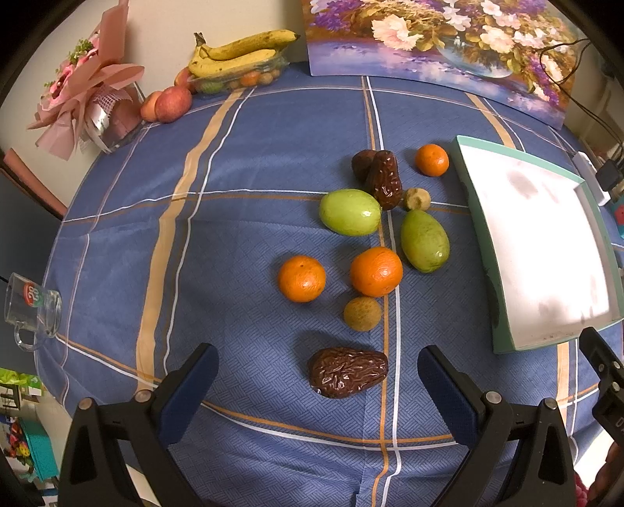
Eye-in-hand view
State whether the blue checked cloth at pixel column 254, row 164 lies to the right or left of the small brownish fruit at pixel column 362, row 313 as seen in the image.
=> left
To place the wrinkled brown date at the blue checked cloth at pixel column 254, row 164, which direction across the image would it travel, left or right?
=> left
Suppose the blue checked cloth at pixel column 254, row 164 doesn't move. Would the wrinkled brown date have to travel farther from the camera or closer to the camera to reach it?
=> farther
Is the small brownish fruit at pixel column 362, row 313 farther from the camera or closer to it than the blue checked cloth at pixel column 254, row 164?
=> closer
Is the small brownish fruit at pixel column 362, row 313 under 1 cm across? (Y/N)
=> N
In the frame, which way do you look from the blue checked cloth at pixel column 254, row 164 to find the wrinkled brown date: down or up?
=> down
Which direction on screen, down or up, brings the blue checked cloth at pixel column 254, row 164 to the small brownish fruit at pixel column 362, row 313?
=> down
